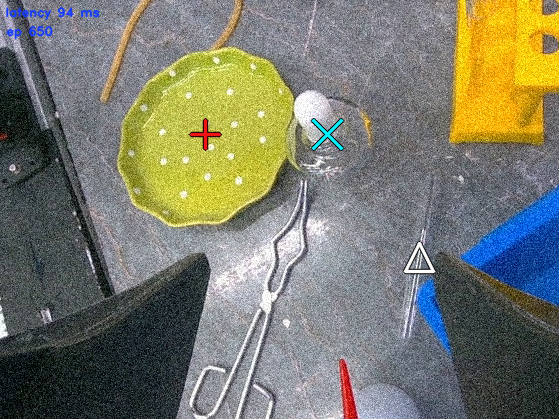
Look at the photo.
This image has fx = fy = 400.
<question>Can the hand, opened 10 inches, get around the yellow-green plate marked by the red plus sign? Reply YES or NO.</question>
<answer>YES.</answer>
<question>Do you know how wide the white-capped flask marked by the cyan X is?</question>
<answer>2.9 inches.</answer>
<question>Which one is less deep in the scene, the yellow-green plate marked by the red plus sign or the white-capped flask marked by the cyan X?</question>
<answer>The white-capped flask.</answer>
